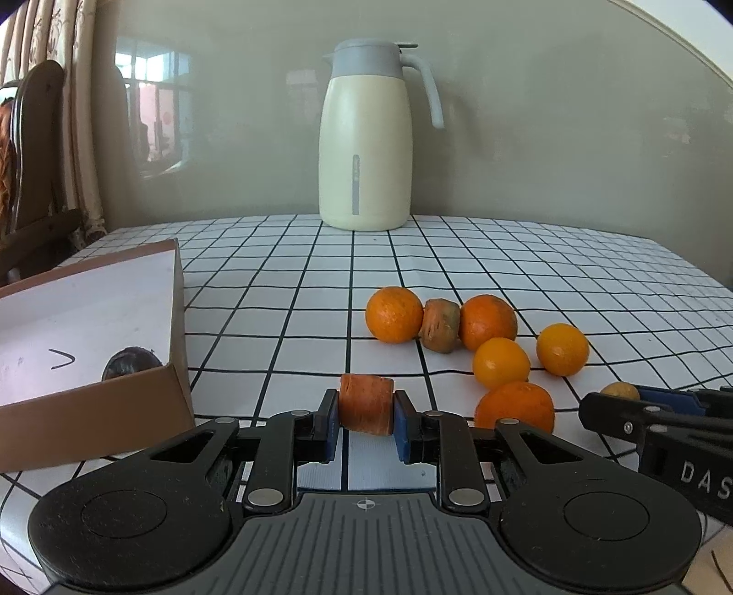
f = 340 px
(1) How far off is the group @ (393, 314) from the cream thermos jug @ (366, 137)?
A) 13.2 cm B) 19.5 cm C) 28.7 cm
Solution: C
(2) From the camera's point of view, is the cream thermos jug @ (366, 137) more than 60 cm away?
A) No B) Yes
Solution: A
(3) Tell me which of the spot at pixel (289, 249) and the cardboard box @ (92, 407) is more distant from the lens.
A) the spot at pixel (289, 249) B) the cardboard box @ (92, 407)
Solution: A
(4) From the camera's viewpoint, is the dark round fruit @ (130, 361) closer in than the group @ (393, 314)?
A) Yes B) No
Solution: A
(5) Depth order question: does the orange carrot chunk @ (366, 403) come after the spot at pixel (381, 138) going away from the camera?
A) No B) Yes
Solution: A
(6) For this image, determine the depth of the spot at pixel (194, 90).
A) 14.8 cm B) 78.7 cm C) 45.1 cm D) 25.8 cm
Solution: C
